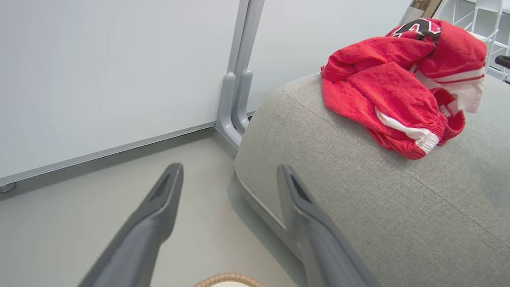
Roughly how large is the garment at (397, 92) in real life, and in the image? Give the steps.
Real span ≈ 18.3 cm
Opposite edges: (370, 131), (447, 22)
Span in pixels = √((447 − 370)² + (131 − 22)²) = 133 px
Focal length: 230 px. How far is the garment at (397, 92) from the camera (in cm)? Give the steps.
Depth = focal length × real span ÷ span in pixels = 230 × 18.3 ÷ 133 = 31.6 cm
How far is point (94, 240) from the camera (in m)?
0.48
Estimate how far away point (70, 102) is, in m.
0.45
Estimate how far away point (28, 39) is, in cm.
35.1
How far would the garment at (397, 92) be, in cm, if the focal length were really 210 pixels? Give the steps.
Depth = focal length × real span ÷ span in pixels = 210 × 18.3 ÷ 133 = 28.9 cm
